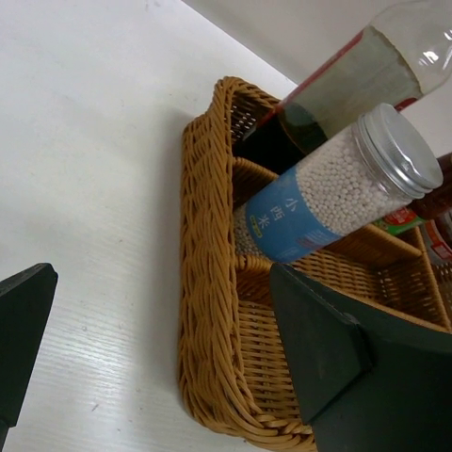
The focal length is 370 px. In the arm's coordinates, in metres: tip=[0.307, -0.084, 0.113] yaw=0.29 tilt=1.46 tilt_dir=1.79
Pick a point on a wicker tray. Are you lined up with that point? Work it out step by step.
Wicker tray: at (234, 374)
Where the gripper would land if lowered vertically: (76, 334)
Gap right in the image: about 0.066 m
Gap up in the image: about -0.027 m
Image right, in the arm's axes = (cos(yaw), sin(yaw)) = (cos(0.29), sin(0.29)) = (0.958, 0.286)
Image up, in the arm's axes = (-sin(yaw), cos(yaw)) = (-0.286, 0.958)
Move = gap right * image right + gap up * image up = 0.066 * (0.958, 0.286) + (-0.027) * (-0.286, 0.958) = (0.071, -0.007) m
Goal = tip + move = (0.307, -0.084) + (0.071, -0.007) = (0.378, -0.091) m
Distance to move = sqrt(0.071^2 + (-0.007)^2) = 0.071 m
Lined up (within 0.02 m)? 0.071 >= 0.02, so no
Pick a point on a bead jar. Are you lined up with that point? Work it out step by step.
Bead jar: at (379, 165)
Where the gripper would land if lowered vertically: (76, 334)
Gap right in the image: about 0.106 m
Gap up in the image: about 0.070 m
Image right, in the arm's axes = (cos(yaw), sin(yaw)) = (cos(0.29), sin(0.29)) = (0.958, 0.286)
Image up, in the arm's axes = (-sin(yaw), cos(yaw)) = (-0.286, 0.958)
Move = gap right * image right + gap up * image up = 0.106 * (0.958, 0.286) + 0.070 * (-0.286, 0.958) = (0.082, 0.097) m
Goal = tip + move = (0.307, -0.084) + (0.082, 0.097) = (0.389, 0.013) m
Distance to move = sqrt(0.082^2 + 0.097^2) = 0.127 m
Lined up (within 0.02 m)? 0.127 >= 0.02, so no
